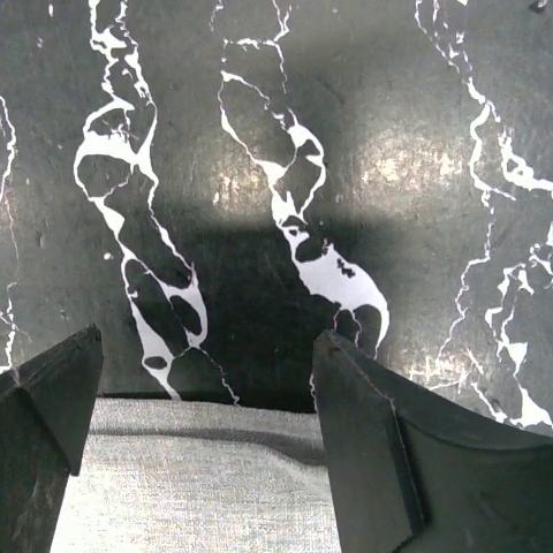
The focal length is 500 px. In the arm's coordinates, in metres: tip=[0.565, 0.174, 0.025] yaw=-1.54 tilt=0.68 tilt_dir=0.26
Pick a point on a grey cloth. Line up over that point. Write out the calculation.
Grey cloth: at (203, 478)
Going straight down, the gripper lands at: (209, 332)
Error right in the image ≈ -0.003 m
Error up in the image ≈ -0.053 m
Image right, in the arm's axes = (cos(yaw), sin(yaw)) = (cos(-1.54), sin(-1.54)) = (0.031, -1.000)
Image up, in the arm's axes = (-sin(yaw), cos(yaw)) = (1.000, 0.031)
Move = error right · image right + error up · image up = -0.003 · (0.031, -1.000) + (-0.053) · (1.000, 0.031) = (-0.053, 0.001) m
New position = tip + move = (0.565, 0.174) + (-0.053, 0.001) = (0.512, 0.175) m
Distance to move = √((-0.053)² + 0.001²) = 0.053 m
Lined up already (within 0.02 m)? 0.053 ≥ 0.02, so no
